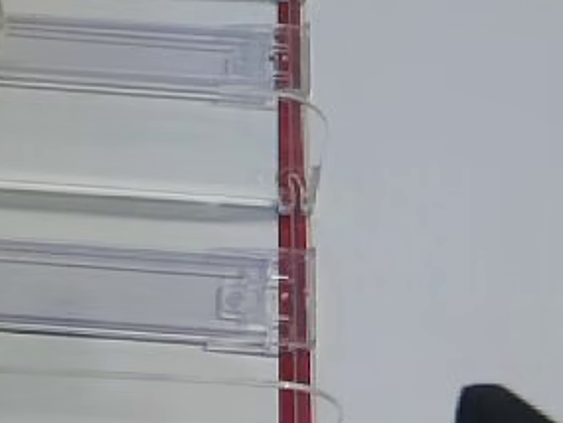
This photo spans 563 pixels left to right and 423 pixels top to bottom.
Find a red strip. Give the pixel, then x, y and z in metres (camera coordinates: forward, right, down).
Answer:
(299, 384), at (0.312, 0.006, 0.056)

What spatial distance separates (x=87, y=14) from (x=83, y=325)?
0.508 ft

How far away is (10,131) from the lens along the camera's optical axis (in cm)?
36.3

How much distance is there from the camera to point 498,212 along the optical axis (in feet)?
1.23

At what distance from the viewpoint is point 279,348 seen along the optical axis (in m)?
0.32

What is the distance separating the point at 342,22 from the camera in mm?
430

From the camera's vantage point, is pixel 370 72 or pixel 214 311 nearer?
pixel 214 311

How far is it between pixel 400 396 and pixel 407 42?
0.17 meters

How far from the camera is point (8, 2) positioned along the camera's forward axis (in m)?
0.41

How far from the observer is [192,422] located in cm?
30.1

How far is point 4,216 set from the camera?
0.34 metres

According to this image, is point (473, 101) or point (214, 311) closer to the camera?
point (214, 311)

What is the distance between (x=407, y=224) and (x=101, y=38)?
0.493 feet

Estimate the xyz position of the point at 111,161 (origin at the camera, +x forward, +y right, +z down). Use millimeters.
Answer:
(362, -64, -19)

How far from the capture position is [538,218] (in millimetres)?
374

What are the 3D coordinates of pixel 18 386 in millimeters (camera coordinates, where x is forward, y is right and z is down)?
(299, -83, 55)

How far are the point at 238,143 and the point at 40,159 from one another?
0.08 meters

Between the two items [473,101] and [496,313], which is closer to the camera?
[496,313]
